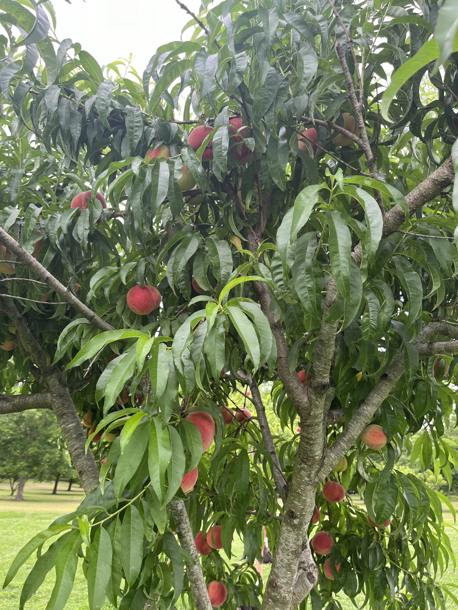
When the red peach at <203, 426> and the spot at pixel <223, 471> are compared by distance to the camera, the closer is the red peach at <203, 426>.
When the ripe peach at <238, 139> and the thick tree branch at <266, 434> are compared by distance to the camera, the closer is the ripe peach.
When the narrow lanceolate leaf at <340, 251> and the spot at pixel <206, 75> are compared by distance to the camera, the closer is the narrow lanceolate leaf at <340, 251>.
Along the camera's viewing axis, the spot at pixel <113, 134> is 112 cm out.
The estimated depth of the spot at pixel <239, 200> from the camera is 111 cm.
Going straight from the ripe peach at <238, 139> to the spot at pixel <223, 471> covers 70 cm.
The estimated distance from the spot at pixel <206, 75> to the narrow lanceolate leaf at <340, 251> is 38 cm.
